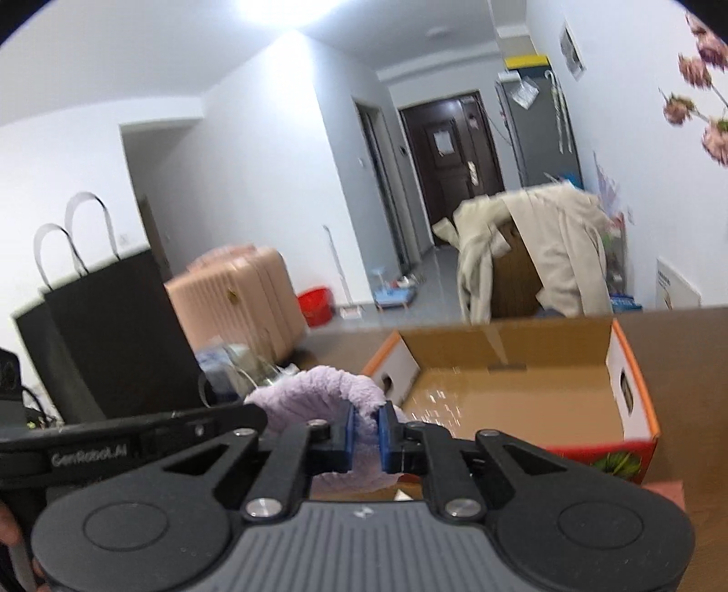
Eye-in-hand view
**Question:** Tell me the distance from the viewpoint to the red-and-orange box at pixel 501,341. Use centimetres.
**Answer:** 45.3 cm.

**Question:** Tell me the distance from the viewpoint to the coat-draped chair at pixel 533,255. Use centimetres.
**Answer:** 97.5 cm.

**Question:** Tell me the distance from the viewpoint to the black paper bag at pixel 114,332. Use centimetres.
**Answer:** 37.8 cm.

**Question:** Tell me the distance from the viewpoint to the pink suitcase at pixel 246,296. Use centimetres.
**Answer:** 60.8 cm.

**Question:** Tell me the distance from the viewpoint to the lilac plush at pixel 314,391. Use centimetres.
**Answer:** 16.2 cm.

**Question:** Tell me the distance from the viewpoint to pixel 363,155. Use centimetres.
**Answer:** 309.0 cm.

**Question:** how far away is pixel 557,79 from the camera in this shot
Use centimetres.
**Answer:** 188.1 cm.

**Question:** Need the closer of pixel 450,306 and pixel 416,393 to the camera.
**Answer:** Pixel 416,393.

